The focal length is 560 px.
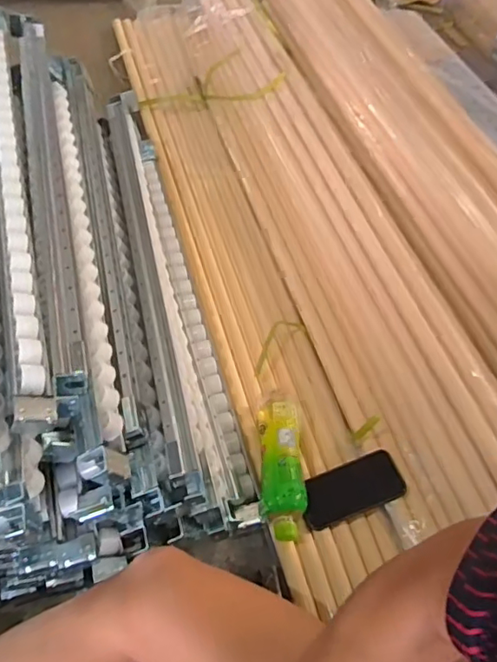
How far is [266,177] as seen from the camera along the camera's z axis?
3.997ft

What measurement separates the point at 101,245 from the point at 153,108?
2.279 feet

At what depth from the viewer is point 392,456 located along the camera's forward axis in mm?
835

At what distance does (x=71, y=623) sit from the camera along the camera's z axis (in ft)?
1.97

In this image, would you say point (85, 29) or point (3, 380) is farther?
point (85, 29)

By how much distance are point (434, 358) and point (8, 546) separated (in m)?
0.64

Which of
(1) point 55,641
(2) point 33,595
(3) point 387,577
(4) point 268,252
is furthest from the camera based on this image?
(4) point 268,252

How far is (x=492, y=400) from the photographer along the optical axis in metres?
0.80

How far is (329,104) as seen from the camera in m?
1.27

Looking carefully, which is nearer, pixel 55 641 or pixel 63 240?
pixel 55 641

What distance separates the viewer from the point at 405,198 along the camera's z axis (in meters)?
1.08

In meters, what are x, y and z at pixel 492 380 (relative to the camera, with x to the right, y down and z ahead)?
(0.356, 0.073, 0.821)

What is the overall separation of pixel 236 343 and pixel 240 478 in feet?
0.86

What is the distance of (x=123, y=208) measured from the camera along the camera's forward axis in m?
0.98

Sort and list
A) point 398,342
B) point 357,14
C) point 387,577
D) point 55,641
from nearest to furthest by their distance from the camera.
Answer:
point 387,577 < point 55,641 < point 398,342 < point 357,14

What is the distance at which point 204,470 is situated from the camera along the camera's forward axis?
73.3 cm

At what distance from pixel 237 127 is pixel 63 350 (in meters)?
0.85

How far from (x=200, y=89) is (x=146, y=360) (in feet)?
3.05

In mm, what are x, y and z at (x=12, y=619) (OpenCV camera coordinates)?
(-312, 382, 715)

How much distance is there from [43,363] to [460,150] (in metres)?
0.91

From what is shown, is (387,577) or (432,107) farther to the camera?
(432,107)

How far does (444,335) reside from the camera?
87.2 cm

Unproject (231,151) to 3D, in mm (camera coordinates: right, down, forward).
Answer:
(-40, -409, 1297)
